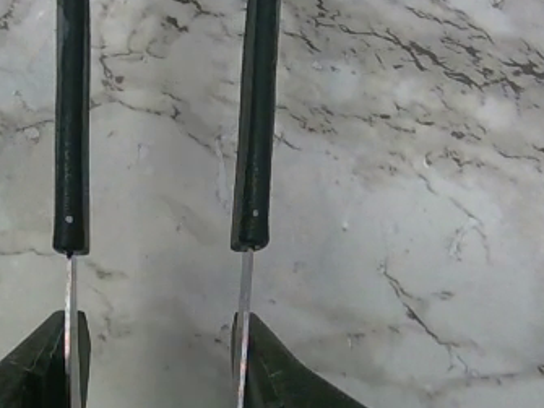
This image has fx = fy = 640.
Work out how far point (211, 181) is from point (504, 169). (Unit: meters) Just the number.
0.077
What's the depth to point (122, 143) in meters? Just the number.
0.177
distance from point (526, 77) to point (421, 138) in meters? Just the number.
0.030
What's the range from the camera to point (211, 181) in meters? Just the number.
0.177
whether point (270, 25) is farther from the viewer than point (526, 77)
no
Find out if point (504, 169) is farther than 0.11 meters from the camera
yes
